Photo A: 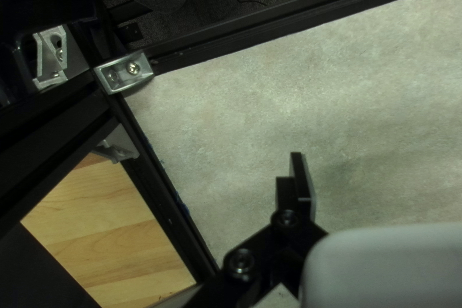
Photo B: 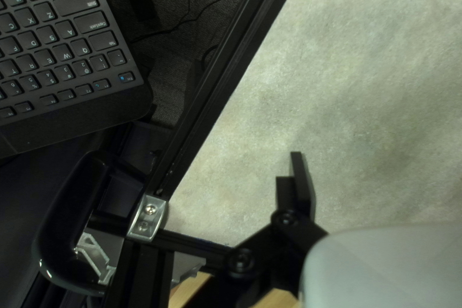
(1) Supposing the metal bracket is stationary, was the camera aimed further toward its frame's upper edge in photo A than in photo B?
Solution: no
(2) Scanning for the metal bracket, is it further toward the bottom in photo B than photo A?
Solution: yes
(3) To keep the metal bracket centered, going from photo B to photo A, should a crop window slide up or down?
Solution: up
